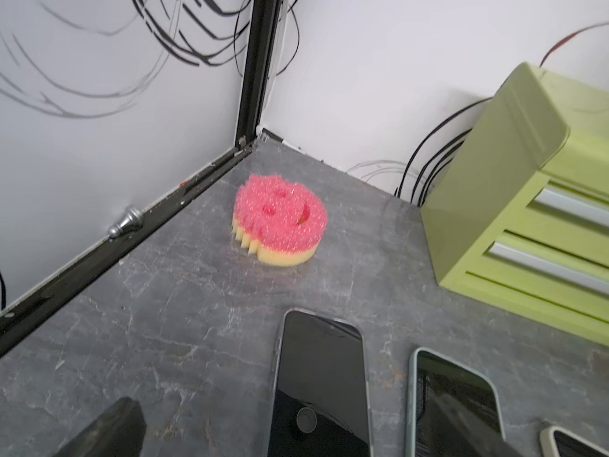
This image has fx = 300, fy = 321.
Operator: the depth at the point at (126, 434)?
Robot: The camera is 3.3 inches from the point at (126, 434).
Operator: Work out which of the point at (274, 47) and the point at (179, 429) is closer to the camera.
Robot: The point at (179, 429) is closer to the camera.
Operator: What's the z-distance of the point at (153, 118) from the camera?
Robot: About 12.8 inches from the camera.
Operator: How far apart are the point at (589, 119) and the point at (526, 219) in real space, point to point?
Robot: About 3.6 inches, straight-line.
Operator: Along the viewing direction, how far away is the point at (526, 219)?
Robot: It's roughly 12.4 inches from the lens.
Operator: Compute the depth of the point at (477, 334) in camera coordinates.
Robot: I'd say 12.9 inches.
